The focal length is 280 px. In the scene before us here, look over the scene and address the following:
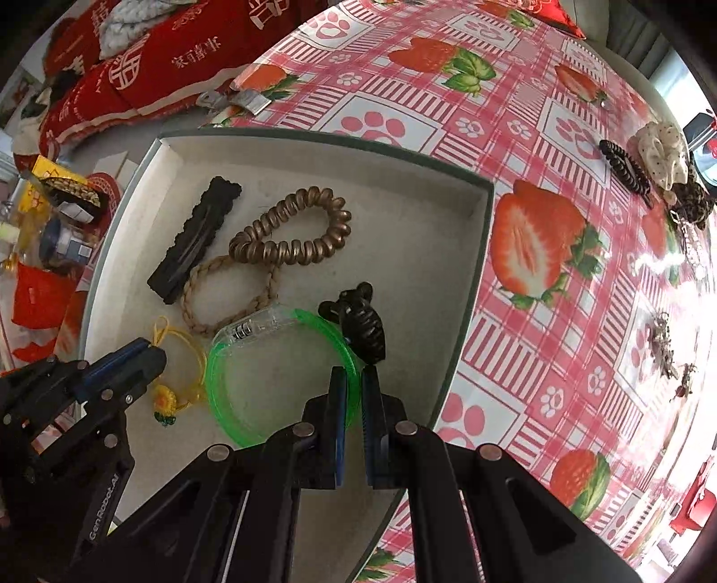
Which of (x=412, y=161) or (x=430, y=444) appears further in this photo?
(x=412, y=161)

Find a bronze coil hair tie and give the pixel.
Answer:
[291, 233]

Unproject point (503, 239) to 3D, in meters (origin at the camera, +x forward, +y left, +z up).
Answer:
(0.132, -0.083, 0.036)

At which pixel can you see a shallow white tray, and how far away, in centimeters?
(425, 254), 13.0 centimeters

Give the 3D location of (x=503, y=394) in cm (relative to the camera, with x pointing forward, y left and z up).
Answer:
(12.3, -7.9, -4.6)

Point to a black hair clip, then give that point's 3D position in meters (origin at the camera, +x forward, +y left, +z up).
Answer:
(193, 250), at (0.138, 0.090, 0.032)

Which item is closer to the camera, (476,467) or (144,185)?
(476,467)

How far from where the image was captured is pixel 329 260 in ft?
0.439

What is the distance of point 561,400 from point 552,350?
31 mm

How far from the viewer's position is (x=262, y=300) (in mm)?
131

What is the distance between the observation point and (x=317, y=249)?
0.126 meters

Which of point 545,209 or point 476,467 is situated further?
point 545,209

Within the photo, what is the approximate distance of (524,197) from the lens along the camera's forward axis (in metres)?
0.132

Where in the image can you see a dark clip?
[625, 168]

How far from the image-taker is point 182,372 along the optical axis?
0.445 ft

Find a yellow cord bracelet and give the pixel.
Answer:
(179,381)

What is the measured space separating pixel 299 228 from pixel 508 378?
0.134 meters

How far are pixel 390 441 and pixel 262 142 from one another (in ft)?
0.491

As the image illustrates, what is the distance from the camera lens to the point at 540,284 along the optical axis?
126mm

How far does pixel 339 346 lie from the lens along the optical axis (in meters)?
0.119

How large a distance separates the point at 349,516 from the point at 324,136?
0.194m

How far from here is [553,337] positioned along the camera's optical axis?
0.122m

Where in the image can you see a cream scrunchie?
[663, 152]
